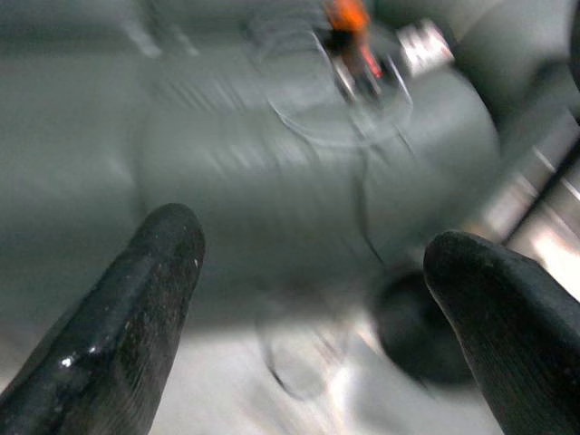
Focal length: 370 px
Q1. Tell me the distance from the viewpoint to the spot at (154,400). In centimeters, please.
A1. 7 cm

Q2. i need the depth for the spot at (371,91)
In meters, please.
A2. 0.64 m

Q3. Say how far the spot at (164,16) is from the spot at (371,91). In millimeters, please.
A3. 530 mm

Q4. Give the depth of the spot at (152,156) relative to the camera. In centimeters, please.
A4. 54 cm

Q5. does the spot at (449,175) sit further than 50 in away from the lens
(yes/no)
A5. no

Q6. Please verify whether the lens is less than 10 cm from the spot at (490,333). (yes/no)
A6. yes

